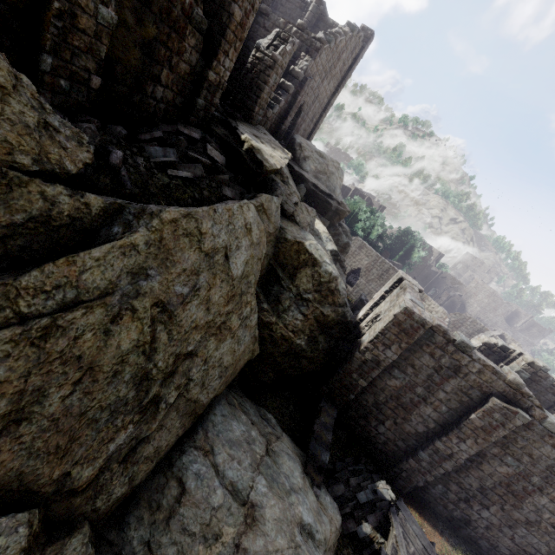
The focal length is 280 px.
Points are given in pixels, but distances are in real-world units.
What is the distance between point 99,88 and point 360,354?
1296 cm

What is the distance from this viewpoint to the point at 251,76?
1361 cm

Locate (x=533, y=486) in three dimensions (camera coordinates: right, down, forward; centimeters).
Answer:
(1084, 886, 1173)

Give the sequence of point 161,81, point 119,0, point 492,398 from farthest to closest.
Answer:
point 492,398
point 161,81
point 119,0

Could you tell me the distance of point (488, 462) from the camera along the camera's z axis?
39.8ft

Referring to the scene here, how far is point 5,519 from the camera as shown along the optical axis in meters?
3.96

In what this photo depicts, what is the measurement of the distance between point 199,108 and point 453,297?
264 feet

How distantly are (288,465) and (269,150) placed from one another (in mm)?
12383

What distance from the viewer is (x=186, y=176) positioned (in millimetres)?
8500

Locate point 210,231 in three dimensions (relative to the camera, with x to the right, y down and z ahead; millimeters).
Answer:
(-1665, -1128, 6875)

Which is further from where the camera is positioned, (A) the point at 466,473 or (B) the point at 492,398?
(A) the point at 466,473

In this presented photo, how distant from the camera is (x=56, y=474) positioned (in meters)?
4.81

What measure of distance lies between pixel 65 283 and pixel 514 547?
2049 centimetres

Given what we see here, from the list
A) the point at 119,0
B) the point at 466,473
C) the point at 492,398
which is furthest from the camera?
the point at 466,473

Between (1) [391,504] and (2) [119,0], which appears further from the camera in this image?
(1) [391,504]

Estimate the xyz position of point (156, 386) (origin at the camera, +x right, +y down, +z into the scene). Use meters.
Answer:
(-2.81, 2.52, 6.44)

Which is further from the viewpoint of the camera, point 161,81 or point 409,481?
point 409,481

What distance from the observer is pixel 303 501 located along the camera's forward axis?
8.48 metres

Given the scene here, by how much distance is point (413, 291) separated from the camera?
553 inches

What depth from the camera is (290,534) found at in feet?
23.6

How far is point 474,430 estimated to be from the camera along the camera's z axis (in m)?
11.6

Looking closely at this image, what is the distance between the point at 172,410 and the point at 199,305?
9.14 feet

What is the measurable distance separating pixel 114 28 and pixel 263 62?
901cm
